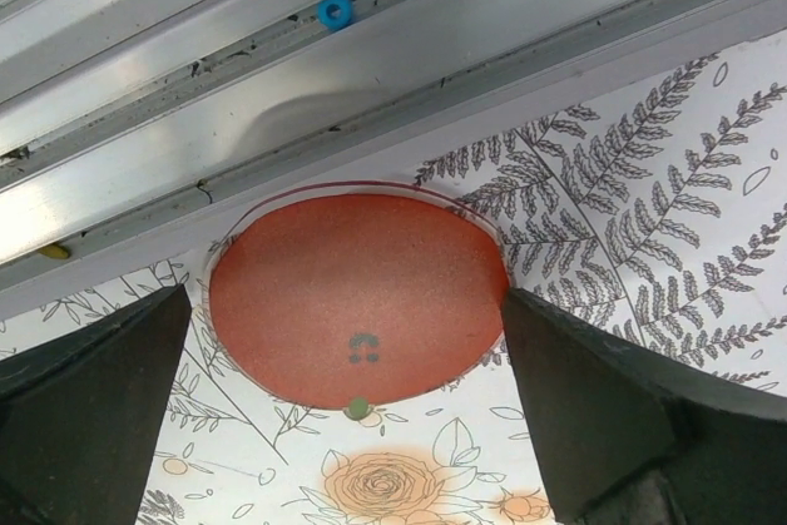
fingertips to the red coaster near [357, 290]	0.5 centimeters
